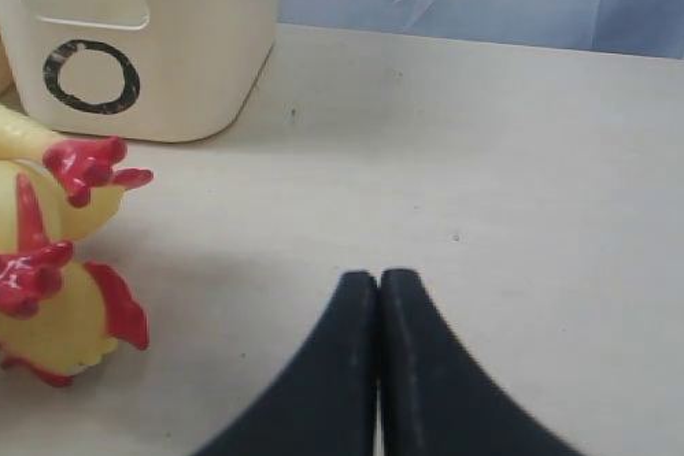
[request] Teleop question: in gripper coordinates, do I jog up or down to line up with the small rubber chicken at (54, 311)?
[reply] down
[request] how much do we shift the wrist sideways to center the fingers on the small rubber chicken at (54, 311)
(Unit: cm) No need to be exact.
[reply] left by 14
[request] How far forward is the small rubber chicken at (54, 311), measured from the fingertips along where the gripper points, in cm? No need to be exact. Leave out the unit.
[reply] 15
